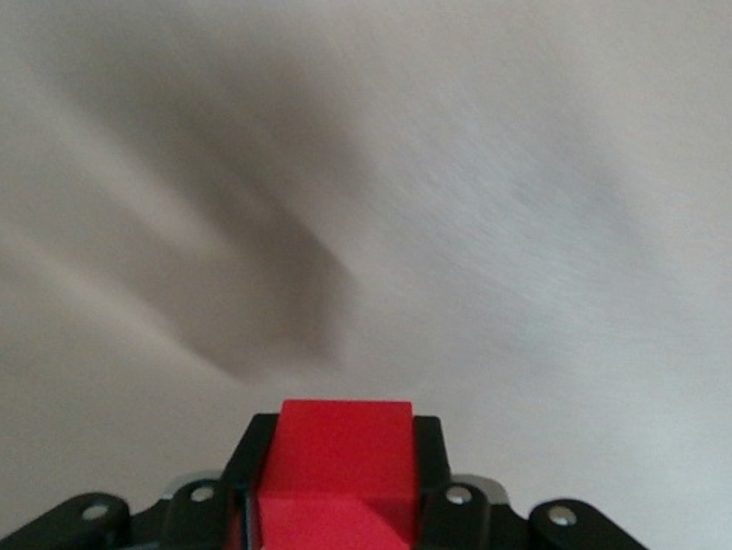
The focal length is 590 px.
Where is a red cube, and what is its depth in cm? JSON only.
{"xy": [337, 502], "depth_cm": 12.5}
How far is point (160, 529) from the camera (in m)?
0.11
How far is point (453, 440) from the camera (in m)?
0.21
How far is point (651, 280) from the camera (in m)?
0.19
